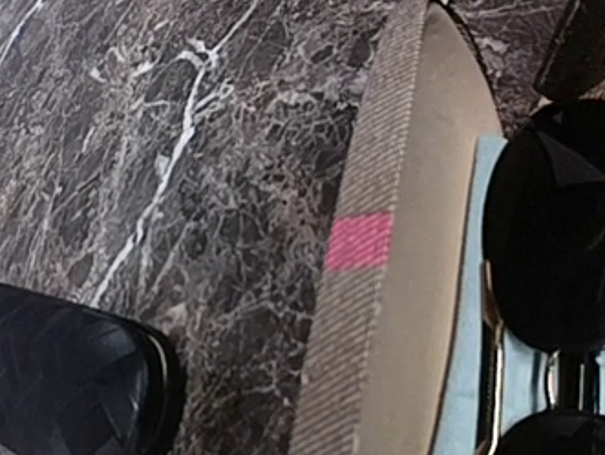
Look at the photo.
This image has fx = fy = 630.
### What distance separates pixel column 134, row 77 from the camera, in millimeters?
316 millimeters

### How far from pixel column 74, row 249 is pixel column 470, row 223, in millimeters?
199 millimeters

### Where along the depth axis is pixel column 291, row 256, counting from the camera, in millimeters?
212 millimeters

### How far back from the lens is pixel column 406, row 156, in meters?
0.103 meters

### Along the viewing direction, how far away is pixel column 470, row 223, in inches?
5.5 inches

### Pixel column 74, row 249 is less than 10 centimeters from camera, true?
no

